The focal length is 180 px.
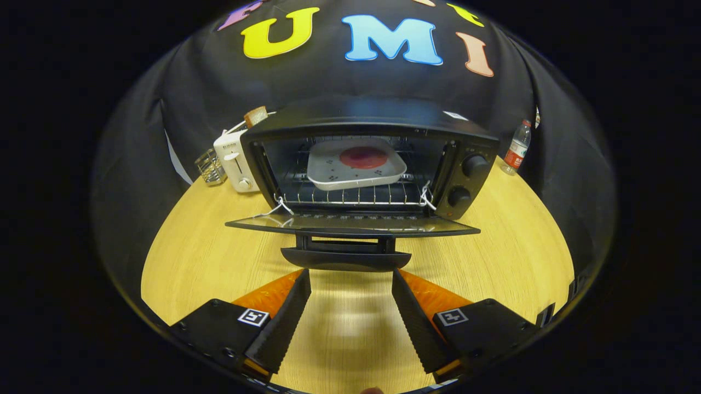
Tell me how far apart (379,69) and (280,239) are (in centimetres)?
65.7

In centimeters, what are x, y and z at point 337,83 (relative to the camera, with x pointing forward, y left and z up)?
(48.6, 6.5, 47.0)

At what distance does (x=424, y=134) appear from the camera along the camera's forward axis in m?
0.149

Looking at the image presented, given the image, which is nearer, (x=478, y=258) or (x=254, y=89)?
(x=478, y=258)

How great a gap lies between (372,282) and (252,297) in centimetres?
14.7

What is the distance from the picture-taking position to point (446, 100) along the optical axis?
0.514 meters

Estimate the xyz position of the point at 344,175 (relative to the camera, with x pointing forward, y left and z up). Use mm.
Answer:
(269, 16, 42)

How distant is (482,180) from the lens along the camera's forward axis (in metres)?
0.187

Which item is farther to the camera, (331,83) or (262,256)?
(331,83)

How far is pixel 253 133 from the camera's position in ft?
0.493

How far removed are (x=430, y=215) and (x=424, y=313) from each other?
7.72 inches

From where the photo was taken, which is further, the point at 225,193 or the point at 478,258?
the point at 225,193

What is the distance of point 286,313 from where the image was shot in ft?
0.251

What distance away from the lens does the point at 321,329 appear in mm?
143

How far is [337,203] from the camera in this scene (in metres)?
0.252

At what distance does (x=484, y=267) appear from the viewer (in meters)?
0.193

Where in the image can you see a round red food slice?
(363, 157)

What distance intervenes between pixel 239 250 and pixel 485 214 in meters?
0.438
